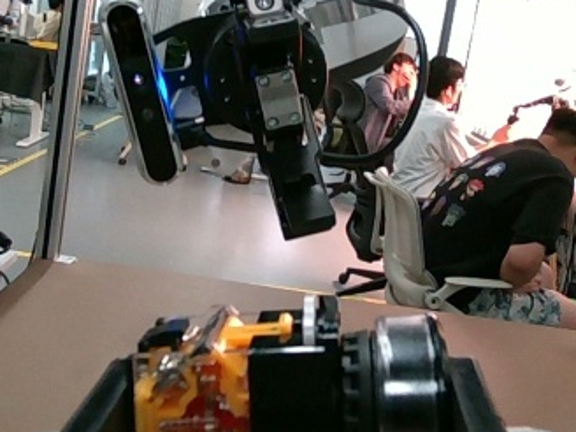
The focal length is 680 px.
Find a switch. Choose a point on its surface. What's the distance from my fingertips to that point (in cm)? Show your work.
Where the fingertips would meet: pixel (296, 386), depth: about 16.4 cm
Switch: pixel (197, 427), depth: about 14.0 cm
Ahead = object depth - fingertip depth = 14.0 - 16.4 = -2.4 cm
Right of the fingertips: about -1.9 cm
Down from the fingertips: about -0.1 cm
Distance = sqrt(ahead^2 + right^2 + down^2) = sqrt((-2.4)^2 + (-1.9)^2 + (-0.1)^2) = 3.1 cm
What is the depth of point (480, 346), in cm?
128.2
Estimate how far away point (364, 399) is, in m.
0.142
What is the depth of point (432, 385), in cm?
14.3
